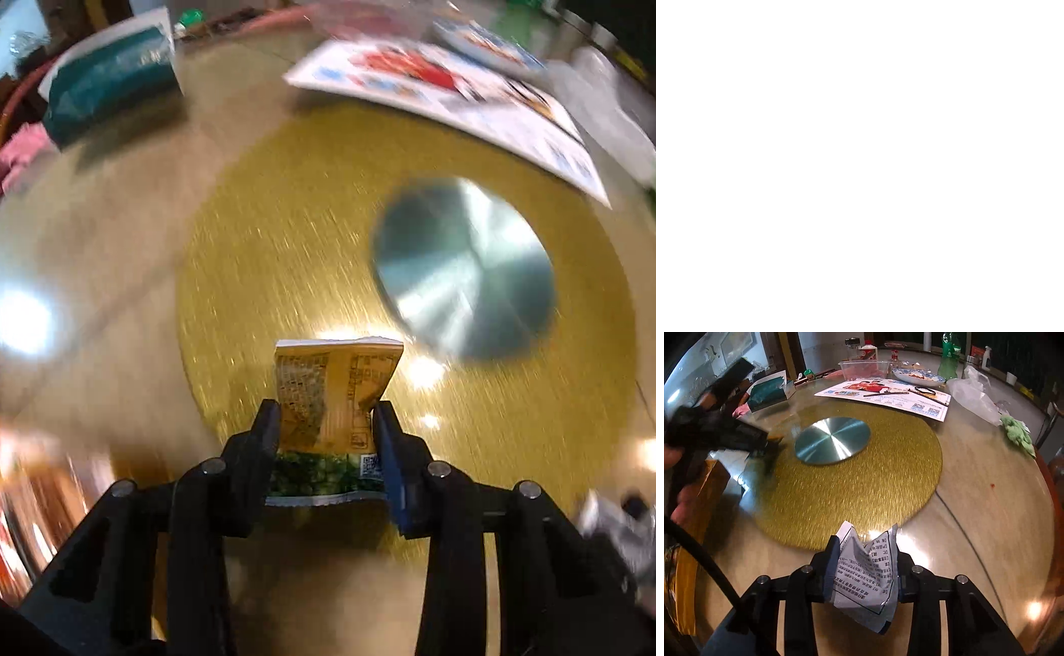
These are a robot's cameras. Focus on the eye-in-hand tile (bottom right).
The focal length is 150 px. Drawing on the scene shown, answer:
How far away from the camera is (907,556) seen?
94mm

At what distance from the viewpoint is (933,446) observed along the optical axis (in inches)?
7.55

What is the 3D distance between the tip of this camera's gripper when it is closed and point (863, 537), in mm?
10

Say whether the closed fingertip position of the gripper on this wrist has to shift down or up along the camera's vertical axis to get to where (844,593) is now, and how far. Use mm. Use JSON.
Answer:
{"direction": "down", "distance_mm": 25}

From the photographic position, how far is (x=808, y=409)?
0.929 feet

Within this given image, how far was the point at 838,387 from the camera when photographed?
329mm

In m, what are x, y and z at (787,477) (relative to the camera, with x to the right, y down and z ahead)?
(-0.097, -0.030, 0.183)

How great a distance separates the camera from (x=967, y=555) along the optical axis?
131 mm

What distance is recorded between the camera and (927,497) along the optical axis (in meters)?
0.154

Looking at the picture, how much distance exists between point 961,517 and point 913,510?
0.217 ft

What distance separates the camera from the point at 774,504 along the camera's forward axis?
6.46 inches

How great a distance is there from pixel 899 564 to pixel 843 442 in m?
0.171

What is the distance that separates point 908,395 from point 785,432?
0.278 metres

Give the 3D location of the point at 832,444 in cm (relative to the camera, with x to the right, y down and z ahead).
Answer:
(-4.0, -7.8, 20.0)

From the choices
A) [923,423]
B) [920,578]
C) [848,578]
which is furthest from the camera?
[923,423]

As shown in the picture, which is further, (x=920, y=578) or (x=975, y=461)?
(x=975, y=461)

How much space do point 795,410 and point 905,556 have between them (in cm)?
43.1

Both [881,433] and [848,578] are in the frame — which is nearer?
[848,578]

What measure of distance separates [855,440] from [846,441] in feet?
0.044

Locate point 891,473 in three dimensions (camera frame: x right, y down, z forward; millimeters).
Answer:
(33, -30, 172)

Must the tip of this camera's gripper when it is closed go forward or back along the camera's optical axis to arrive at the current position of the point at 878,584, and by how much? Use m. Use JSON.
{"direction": "back", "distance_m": 0.039}

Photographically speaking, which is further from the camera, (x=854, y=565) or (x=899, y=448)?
(x=899, y=448)

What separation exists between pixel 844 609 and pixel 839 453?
0.566 feet

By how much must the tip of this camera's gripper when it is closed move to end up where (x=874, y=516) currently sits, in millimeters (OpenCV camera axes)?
(10, -21, 19)

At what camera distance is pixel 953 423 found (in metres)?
0.249

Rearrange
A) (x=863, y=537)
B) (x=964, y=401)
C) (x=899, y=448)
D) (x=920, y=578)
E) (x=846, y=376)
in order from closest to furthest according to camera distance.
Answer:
1. (x=920, y=578)
2. (x=863, y=537)
3. (x=899, y=448)
4. (x=964, y=401)
5. (x=846, y=376)

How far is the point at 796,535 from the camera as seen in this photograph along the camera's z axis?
143 millimetres
